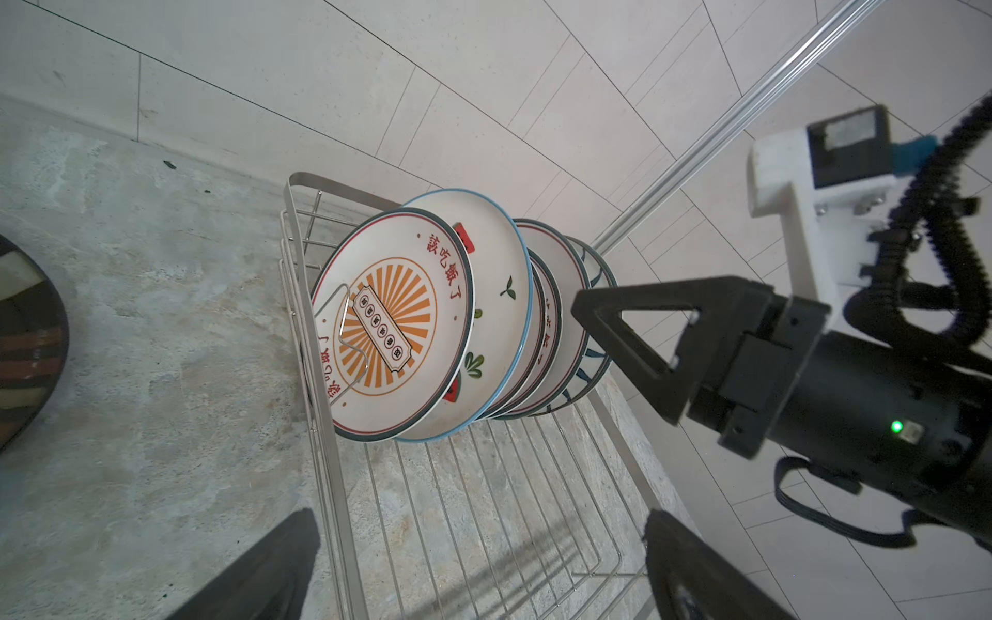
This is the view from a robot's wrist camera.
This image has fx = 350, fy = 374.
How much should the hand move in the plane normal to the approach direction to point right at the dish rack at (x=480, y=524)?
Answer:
0.5 centimeters to the right and 23.2 centimeters down.
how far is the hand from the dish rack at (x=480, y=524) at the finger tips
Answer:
28.8 centimeters.
